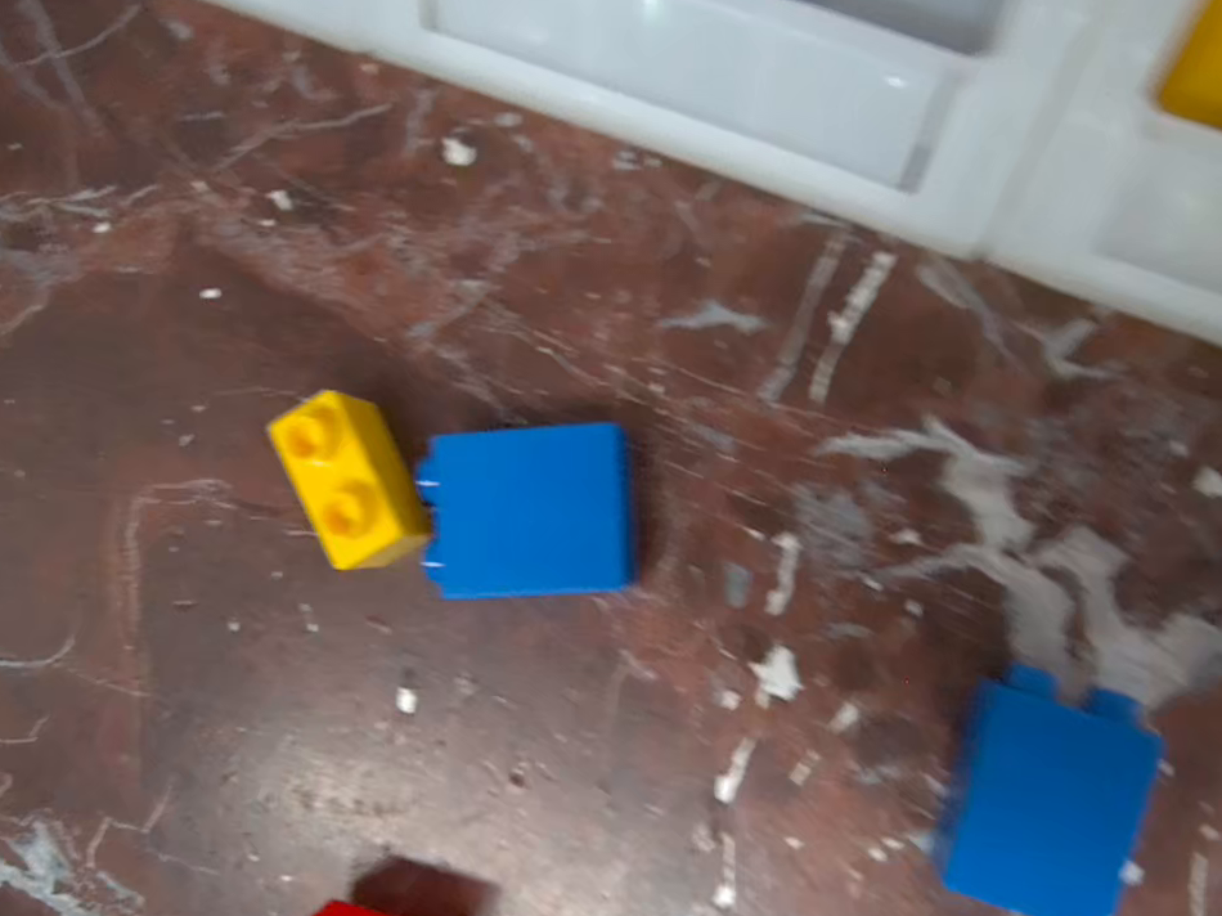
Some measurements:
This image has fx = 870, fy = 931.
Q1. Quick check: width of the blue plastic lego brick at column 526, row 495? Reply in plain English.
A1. Something like 1.6 inches.

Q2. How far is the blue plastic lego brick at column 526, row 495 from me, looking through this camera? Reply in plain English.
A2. 6.9 inches.

